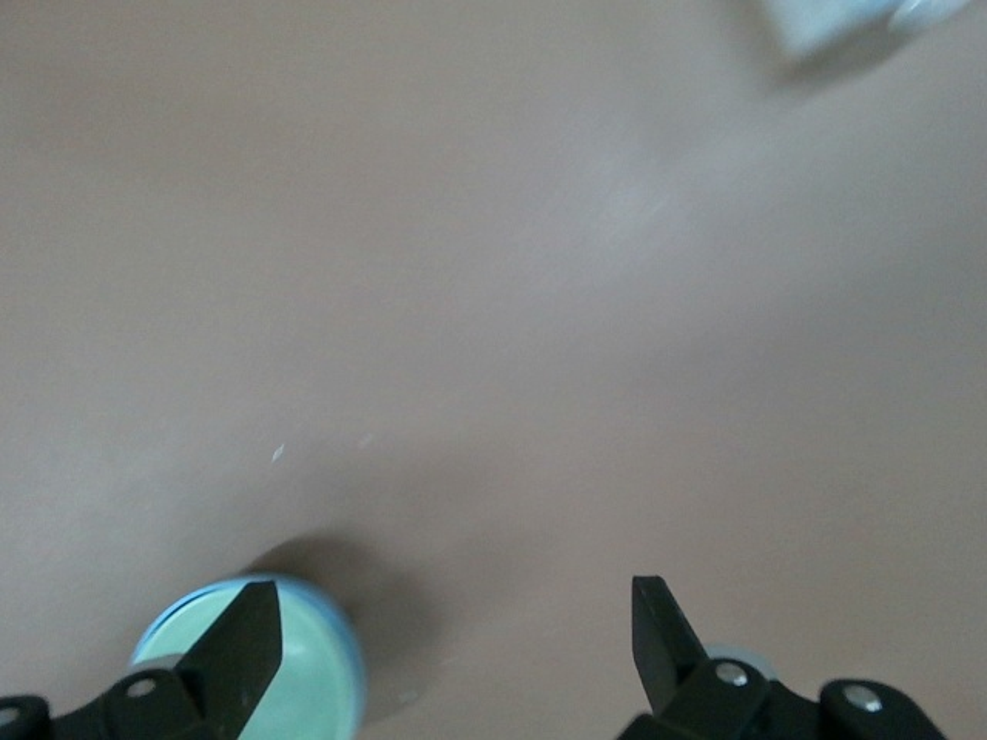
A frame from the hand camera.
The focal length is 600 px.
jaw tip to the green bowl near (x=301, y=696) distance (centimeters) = 24.9
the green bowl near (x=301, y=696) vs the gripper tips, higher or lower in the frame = lower
